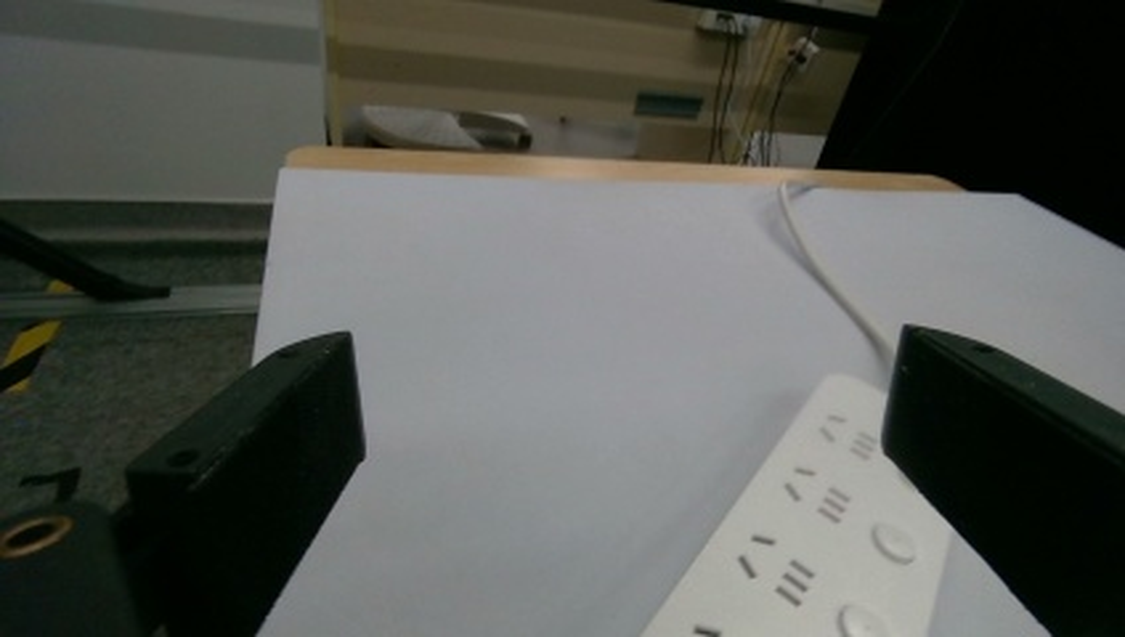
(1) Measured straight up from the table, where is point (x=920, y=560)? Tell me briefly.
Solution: Relative to the table, the height of point (x=920, y=560) is 30 millimetres.
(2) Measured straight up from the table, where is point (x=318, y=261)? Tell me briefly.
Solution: Measured up from the table, point (x=318, y=261) is at 0 millimetres.
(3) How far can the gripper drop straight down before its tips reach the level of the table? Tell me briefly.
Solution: To bring its tips level with the table, the hand must descend 122 millimetres.
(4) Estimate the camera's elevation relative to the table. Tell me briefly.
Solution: The camera is 192 millimetres above the table.
